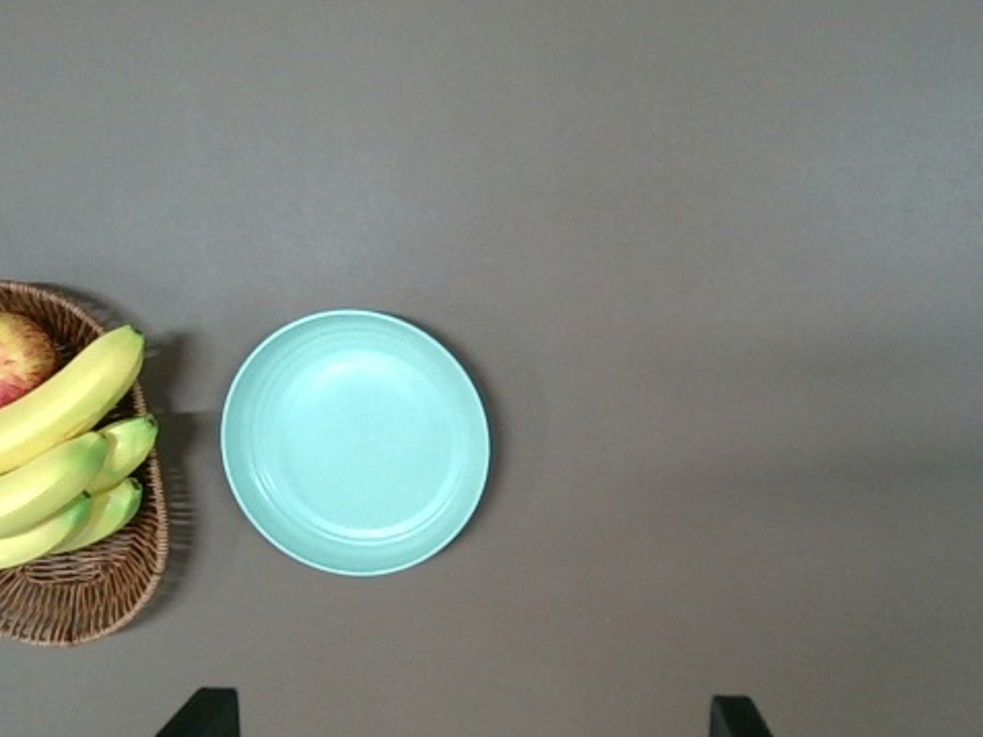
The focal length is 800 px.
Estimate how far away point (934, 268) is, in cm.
56.9
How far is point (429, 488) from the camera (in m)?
0.607
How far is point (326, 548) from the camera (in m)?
0.611
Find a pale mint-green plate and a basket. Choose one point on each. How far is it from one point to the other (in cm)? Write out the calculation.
Pale mint-green plate: at (357, 449), depth ~ 60.7 cm
Basket: at (62, 600), depth ~ 63.0 cm
Gap across the image ~ 26.8 cm
Depth gap = 63.0 - 60.7 = 2.3 cm
Straight-line distance = sqrt(gap across the image**2 + depth gap**2) = sqrt(26.8**2 + 2.3**2) = 26.9 cm
